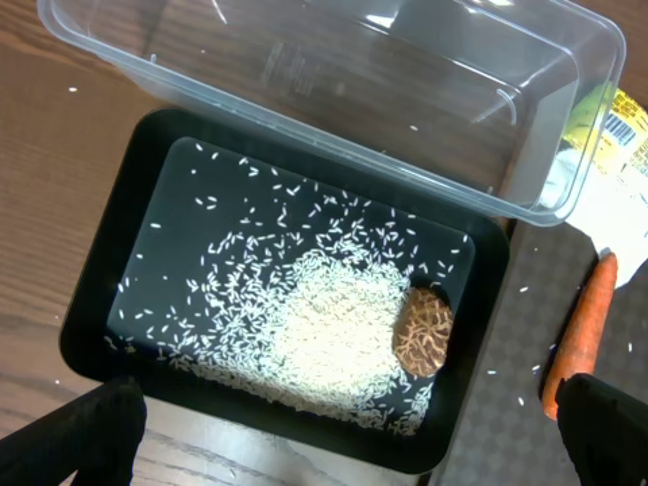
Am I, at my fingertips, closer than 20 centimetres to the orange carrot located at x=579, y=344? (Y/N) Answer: N.
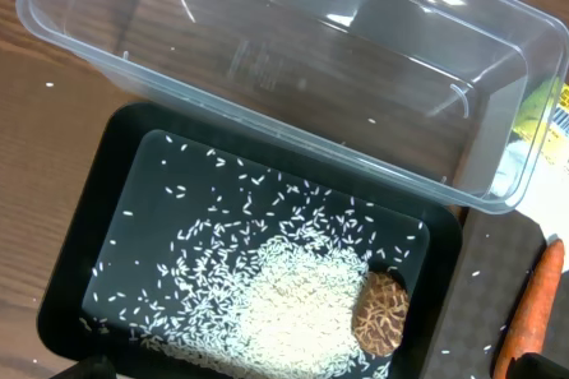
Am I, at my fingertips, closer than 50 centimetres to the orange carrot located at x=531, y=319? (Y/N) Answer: Y.
